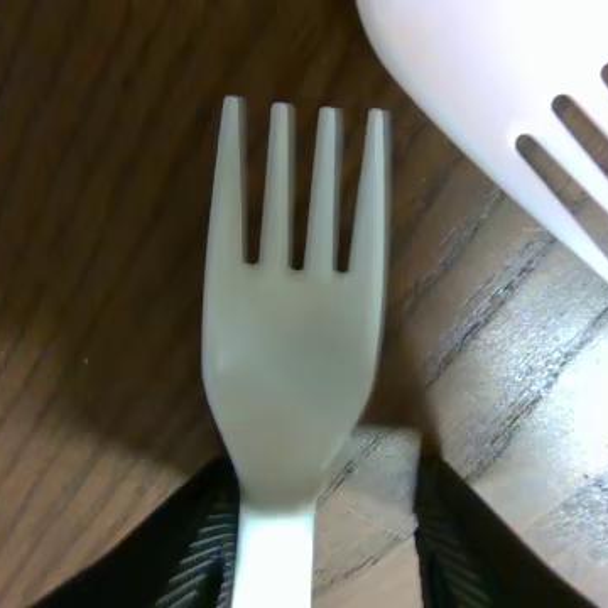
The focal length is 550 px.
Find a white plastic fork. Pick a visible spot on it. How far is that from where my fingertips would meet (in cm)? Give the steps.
Where the fingertips would meet: at (324, 503), depth ≈ 9.5 cm
White plastic fork: at (294, 321), depth ≈ 8.1 cm
Forward = object depth − fingertip depth = 8.1 − 9.5 = -1.4 cm
Right of the fingertips ≈ -0.4 cm
Down from the fingertips ≈ -3.2 cm
Straight-line distance = √(forward² + right² + down²) = √((-1.4)² + (-0.4)² + (-3.2)²) = 3.5 cm
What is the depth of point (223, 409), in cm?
8.5
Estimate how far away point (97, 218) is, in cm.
8.0
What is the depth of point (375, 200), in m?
0.076
